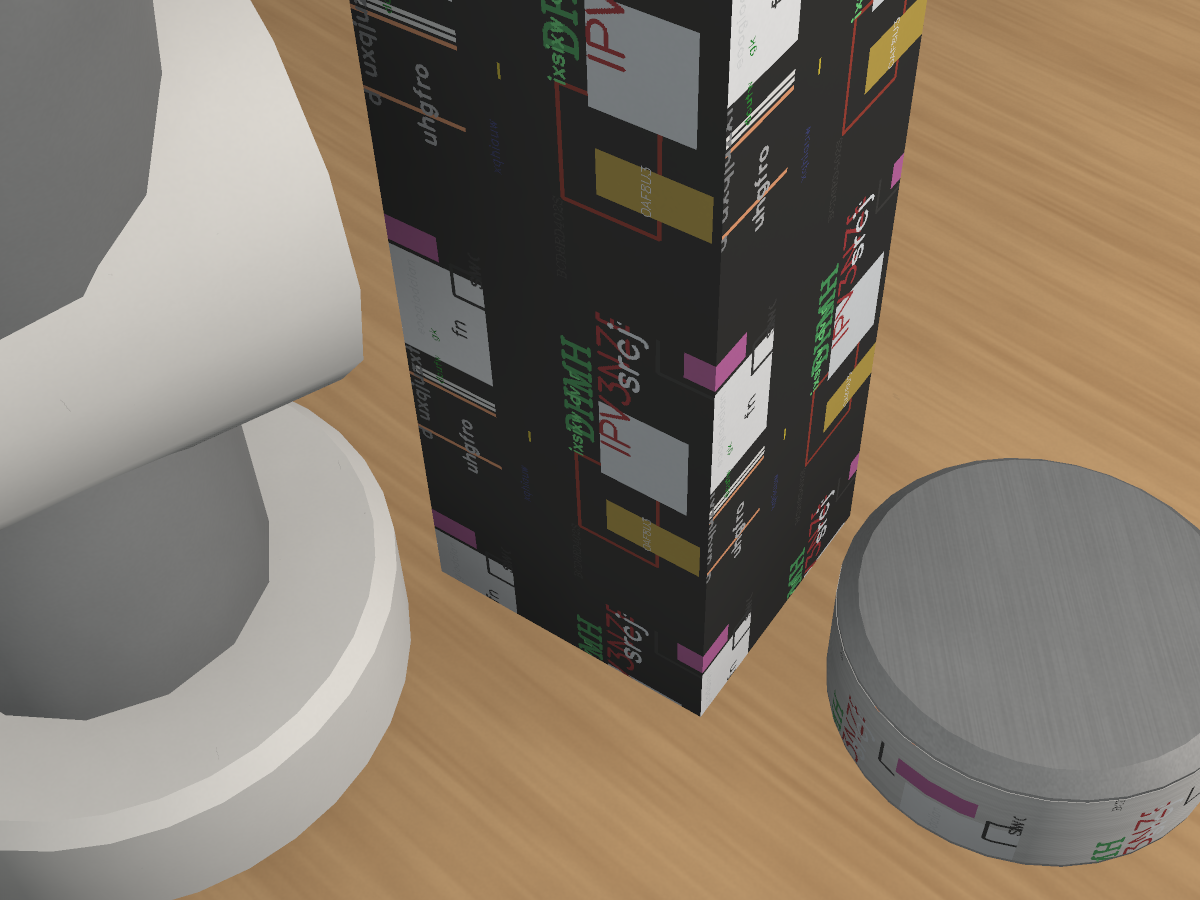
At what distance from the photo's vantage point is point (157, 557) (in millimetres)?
293

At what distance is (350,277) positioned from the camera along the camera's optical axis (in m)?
0.258

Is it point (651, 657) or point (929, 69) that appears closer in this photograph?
point (651, 657)

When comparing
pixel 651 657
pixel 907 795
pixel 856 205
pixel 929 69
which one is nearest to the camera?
pixel 856 205

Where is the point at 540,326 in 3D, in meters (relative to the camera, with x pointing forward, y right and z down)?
(0.290, -0.011, -0.022)

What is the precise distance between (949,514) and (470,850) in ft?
0.403

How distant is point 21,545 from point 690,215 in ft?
0.416

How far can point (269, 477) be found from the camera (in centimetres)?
35.4

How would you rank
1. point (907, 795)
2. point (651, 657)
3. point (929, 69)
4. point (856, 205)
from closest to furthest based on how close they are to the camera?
point (856, 205)
point (907, 795)
point (651, 657)
point (929, 69)

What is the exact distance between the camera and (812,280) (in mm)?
291

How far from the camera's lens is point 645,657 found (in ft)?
1.140

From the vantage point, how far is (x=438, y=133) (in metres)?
0.271

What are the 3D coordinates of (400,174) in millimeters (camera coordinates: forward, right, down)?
(285, -35, -49)

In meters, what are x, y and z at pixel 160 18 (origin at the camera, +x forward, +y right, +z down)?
(0.239, -0.065, -0.064)

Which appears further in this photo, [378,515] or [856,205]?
[378,515]

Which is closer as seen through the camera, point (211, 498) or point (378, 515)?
point (211, 498)

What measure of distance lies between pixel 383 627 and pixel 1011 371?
0.602ft

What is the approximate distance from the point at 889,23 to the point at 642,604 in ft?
0.421

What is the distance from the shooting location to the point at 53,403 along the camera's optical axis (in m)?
0.241

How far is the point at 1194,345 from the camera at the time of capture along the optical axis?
42.2 centimetres

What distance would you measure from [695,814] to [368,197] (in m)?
0.219

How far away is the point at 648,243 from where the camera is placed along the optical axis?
258 mm

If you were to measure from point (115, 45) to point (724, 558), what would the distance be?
0.160 meters
